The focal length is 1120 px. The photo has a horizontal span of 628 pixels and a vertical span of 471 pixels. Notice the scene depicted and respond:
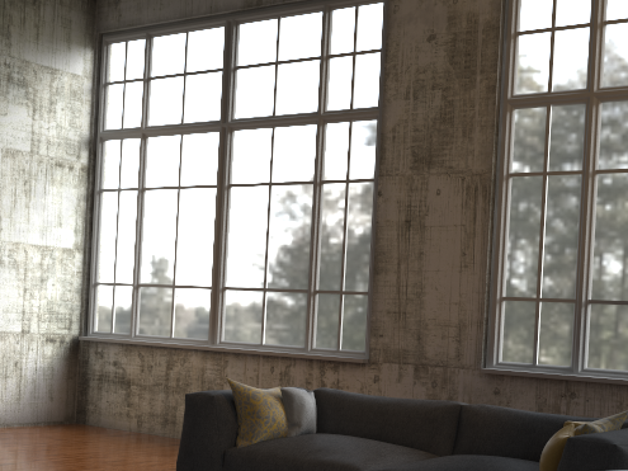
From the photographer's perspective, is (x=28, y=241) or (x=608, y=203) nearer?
(x=608, y=203)

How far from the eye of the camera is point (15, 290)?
1171 centimetres

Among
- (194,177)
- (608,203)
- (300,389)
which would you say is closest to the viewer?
(300,389)

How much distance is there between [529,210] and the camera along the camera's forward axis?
372 inches

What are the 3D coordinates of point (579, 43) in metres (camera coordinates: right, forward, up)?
(2.14, 9.33, 1.54)

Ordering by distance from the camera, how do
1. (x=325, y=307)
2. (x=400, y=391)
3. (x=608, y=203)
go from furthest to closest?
1. (x=325, y=307)
2. (x=400, y=391)
3. (x=608, y=203)

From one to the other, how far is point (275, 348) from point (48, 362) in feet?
9.19

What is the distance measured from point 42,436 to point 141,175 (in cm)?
298

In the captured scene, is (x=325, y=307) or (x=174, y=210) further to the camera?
(x=174, y=210)

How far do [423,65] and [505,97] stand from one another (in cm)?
87

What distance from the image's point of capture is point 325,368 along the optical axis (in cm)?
1043

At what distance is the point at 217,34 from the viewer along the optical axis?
38.3 feet

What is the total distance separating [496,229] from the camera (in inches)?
377

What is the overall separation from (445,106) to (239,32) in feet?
8.65

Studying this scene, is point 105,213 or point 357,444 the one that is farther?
point 105,213

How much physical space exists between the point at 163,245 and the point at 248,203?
121 centimetres

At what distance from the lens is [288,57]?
1110 centimetres

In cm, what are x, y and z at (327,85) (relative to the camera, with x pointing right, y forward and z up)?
(13, 1079, 141)

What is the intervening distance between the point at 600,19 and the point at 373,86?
217 centimetres

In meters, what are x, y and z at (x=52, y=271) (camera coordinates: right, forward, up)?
(-2.84, 12.13, -0.39)

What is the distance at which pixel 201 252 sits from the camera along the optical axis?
11557mm

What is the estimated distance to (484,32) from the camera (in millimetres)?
9771

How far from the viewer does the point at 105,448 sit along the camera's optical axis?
1030cm
